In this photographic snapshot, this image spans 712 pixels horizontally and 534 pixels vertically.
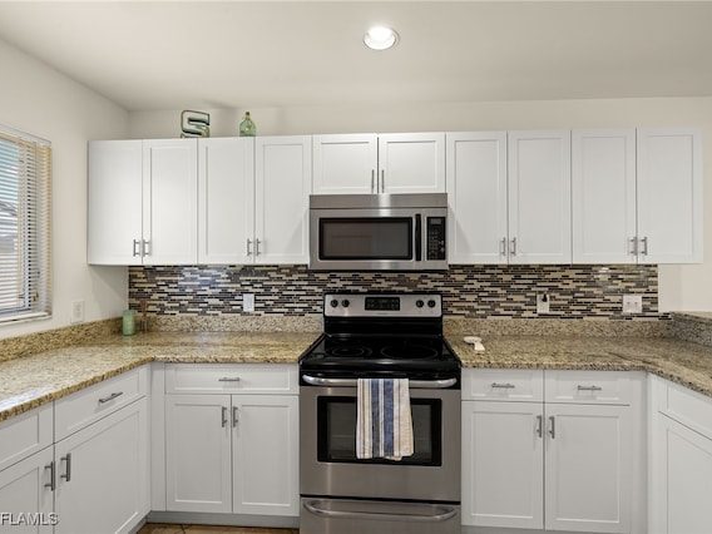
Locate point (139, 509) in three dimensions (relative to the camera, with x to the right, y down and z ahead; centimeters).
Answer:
(-105, 118, 196)

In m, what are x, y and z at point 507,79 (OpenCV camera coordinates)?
(0.86, -1.06, 2.20)

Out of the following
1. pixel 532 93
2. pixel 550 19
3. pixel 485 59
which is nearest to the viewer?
pixel 550 19

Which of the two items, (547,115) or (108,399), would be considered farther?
(547,115)

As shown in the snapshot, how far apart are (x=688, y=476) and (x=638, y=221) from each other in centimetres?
127

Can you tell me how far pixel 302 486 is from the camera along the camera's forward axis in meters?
1.92

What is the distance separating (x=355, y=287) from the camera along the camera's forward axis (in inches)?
102

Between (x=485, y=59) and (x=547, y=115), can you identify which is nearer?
(x=485, y=59)

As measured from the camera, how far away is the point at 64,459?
151 centimetres

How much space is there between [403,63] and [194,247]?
5.16 feet

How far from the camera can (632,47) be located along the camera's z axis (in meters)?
1.84

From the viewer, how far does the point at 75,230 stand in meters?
2.35

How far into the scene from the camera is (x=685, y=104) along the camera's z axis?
7.78 feet

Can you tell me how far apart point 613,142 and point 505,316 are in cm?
117

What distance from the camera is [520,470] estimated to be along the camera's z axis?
6.06 ft

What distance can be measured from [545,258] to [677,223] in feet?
2.40

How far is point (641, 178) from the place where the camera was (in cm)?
212

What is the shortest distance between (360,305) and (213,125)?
157cm

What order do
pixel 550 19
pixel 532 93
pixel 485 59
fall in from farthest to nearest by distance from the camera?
pixel 532 93 → pixel 485 59 → pixel 550 19

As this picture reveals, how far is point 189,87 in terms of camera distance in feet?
7.75

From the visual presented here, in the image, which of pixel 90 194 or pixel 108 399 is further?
pixel 90 194

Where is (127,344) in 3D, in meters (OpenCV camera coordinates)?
(-1.30, 0.44, 2.30)

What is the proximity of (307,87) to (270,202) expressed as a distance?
0.72 meters
